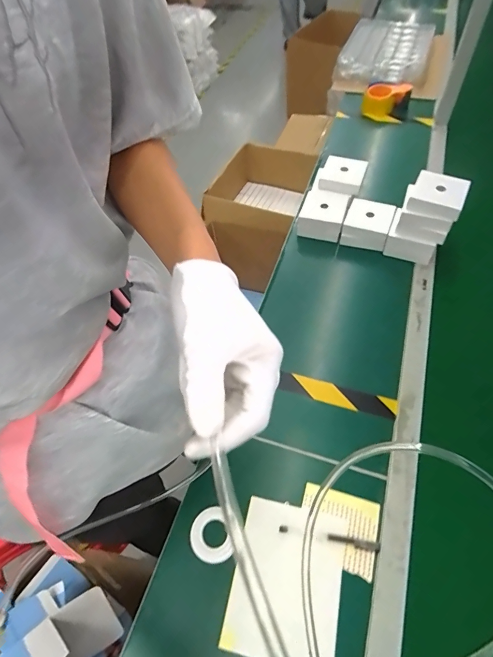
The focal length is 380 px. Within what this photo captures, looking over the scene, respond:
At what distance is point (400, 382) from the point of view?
0.690 metres

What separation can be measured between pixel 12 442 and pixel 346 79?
66.23 inches

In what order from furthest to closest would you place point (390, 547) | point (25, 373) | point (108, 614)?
point (108, 614), point (390, 547), point (25, 373)

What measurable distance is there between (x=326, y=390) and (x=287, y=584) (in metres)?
0.307

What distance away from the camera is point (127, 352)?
1.351 ft

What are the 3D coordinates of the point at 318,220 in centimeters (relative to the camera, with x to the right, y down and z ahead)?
(17.5, -26.4, 91.8)

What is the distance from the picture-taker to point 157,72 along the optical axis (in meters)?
0.343

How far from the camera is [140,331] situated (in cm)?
44.0

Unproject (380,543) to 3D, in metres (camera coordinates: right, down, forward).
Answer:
(0.196, 0.315, 0.553)

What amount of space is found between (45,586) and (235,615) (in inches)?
17.04

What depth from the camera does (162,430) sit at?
446mm

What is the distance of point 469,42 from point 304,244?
35.33 inches

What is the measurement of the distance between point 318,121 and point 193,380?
280.6 cm

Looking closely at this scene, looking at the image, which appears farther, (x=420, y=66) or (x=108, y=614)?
(x=420, y=66)

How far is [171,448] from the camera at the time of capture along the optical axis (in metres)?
0.471

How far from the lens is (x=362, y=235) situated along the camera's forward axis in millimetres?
891

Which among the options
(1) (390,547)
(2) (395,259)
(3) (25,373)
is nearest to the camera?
(3) (25,373)

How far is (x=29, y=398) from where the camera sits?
0.312m

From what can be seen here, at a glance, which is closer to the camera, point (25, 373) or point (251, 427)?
point (251, 427)

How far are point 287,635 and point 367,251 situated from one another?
2.462 feet

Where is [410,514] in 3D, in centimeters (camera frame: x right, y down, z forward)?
(25.1, 28.5, 57.9)

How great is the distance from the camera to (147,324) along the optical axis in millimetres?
445

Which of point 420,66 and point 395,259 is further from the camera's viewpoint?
point 420,66
